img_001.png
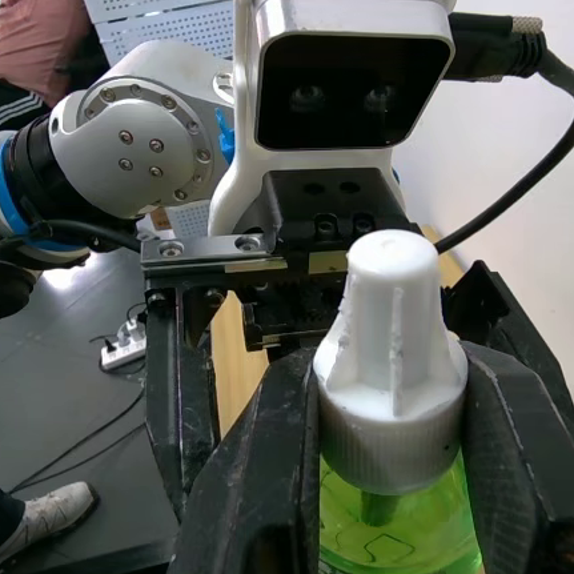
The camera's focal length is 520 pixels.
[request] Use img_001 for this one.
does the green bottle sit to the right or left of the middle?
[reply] Right
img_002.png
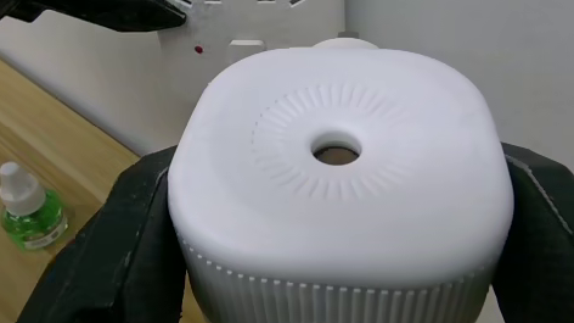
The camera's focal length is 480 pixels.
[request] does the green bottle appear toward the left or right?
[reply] Left
